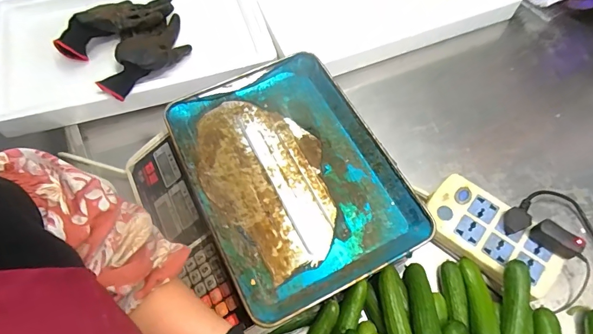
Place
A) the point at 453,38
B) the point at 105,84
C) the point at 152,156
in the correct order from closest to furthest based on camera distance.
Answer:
the point at 152,156 < the point at 105,84 < the point at 453,38

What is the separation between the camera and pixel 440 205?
1.762ft

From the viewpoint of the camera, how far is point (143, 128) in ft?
2.256

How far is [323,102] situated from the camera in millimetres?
537

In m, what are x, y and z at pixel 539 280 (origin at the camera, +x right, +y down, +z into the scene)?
(0.315, 0.147, 0.486)

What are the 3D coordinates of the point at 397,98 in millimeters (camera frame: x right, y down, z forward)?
(178, -120, 661)

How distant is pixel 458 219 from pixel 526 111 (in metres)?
0.257

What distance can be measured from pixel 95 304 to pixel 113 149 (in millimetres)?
504

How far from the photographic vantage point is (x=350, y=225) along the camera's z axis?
45.4 centimetres

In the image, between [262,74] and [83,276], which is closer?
[83,276]

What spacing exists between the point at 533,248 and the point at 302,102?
0.370 meters

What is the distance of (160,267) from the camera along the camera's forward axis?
1.122ft

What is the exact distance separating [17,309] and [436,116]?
1.998 ft

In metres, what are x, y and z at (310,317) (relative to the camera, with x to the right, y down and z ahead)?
(0.018, 0.191, 0.475)

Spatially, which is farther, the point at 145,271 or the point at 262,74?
the point at 262,74

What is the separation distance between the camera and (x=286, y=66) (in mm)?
558

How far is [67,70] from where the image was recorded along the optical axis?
0.649m

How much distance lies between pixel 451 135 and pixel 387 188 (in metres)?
0.225

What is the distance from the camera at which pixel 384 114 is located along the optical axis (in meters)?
0.644

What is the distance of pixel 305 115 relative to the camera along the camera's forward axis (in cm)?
52.5

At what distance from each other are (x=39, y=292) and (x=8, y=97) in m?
0.557

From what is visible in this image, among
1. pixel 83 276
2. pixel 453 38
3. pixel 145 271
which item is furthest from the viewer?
pixel 453 38

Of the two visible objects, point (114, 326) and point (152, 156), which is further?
point (152, 156)
